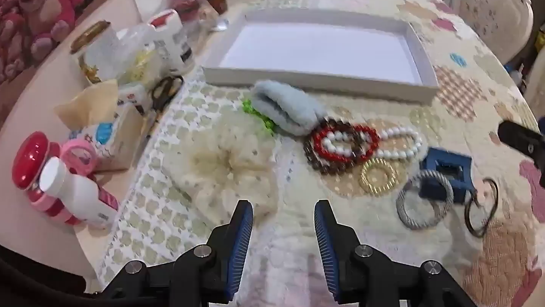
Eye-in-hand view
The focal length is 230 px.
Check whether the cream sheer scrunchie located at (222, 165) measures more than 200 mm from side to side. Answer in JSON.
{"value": false}
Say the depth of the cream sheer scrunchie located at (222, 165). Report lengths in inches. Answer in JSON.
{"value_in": 8.9}
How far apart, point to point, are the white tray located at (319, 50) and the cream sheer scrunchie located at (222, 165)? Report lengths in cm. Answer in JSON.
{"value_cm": 25.4}
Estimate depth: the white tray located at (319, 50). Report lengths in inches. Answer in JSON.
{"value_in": 14.3}
